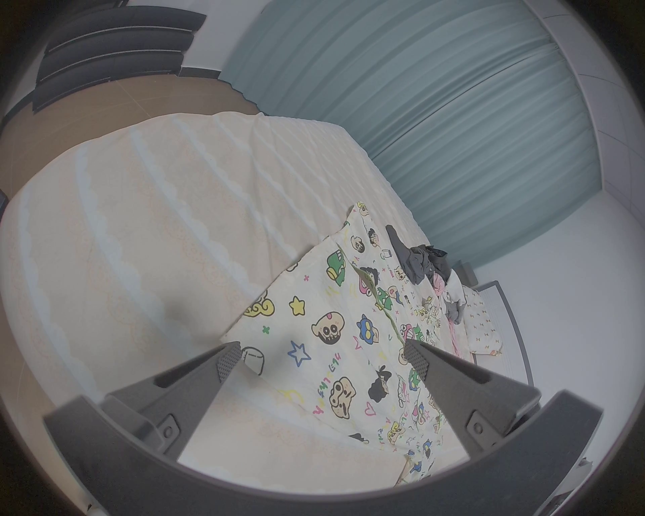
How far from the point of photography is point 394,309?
349 mm

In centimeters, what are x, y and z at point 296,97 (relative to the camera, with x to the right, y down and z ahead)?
(-20.6, -134.8, 113.1)

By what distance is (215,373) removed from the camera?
0.07 m

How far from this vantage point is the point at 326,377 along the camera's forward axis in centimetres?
16.6

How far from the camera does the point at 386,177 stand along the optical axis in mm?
1366

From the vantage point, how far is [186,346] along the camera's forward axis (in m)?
0.10

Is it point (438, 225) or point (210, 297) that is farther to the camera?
point (438, 225)

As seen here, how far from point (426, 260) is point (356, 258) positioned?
1.412ft

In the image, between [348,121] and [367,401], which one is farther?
[348,121]

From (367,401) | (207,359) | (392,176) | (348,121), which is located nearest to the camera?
(207,359)

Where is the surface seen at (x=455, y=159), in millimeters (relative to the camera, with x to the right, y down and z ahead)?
(1094, -801, 1079)

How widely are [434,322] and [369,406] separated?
1.576 ft

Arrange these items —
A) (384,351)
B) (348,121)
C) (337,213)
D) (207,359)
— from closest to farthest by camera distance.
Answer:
(207,359), (384,351), (337,213), (348,121)

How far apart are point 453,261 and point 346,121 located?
180.0cm

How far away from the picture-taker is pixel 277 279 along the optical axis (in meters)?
0.19

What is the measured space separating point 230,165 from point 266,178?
0.197ft

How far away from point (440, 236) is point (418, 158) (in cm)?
81.2

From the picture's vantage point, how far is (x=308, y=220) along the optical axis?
0.28 meters

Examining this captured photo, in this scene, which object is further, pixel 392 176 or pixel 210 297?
pixel 392 176

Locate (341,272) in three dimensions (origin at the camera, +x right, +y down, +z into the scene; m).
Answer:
(0.028, 0.021, 0.244)

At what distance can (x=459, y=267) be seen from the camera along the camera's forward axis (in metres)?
1.68

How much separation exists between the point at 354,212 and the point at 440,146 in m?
1.35

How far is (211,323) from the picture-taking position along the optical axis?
0.12 m
